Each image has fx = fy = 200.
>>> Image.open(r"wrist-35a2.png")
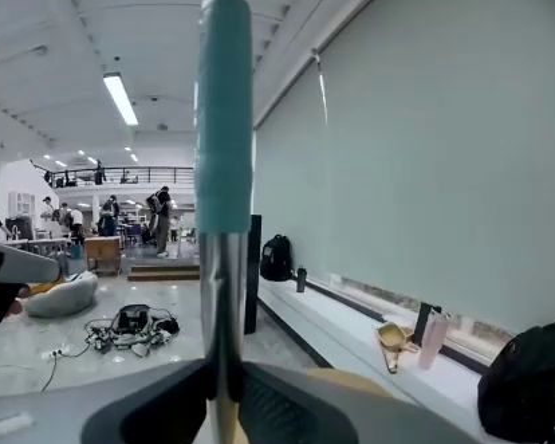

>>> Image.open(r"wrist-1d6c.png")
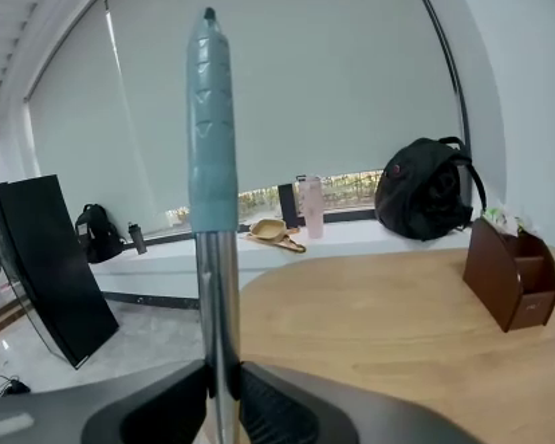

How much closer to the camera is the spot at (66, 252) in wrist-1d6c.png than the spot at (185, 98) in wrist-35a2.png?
1.96 meters.
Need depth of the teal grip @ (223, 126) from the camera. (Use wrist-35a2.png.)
0.09 meters.
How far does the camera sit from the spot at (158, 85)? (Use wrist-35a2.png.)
2.22 meters.
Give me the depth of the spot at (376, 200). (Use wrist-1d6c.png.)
0.88 meters.
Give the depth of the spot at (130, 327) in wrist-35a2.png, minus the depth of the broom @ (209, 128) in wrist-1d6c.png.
1.08 meters.
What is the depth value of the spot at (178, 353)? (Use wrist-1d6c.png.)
0.74 meters.
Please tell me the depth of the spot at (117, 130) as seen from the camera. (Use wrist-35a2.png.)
3.05 meters.
